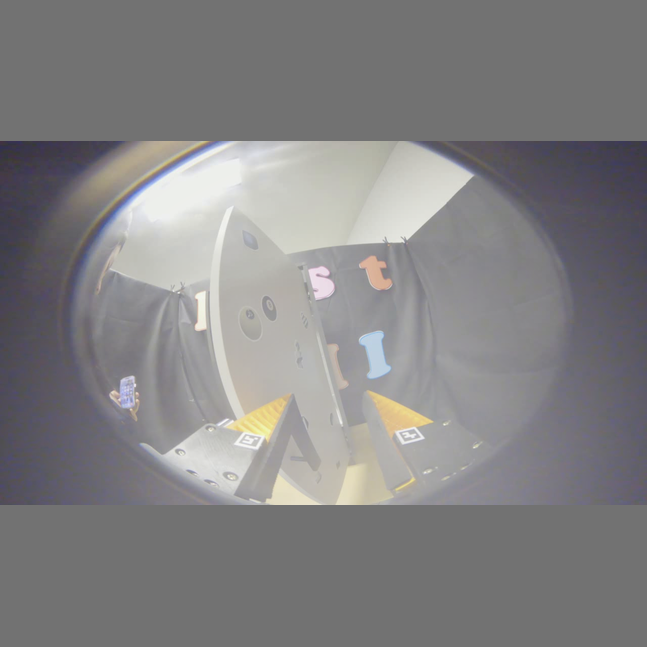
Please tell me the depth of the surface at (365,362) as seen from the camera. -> 550 mm
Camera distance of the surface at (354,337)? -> 563 mm
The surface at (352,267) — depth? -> 603 mm
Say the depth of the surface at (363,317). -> 572 mm
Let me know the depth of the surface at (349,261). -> 609 mm
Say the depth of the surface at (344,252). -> 617 mm
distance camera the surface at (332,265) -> 608 mm
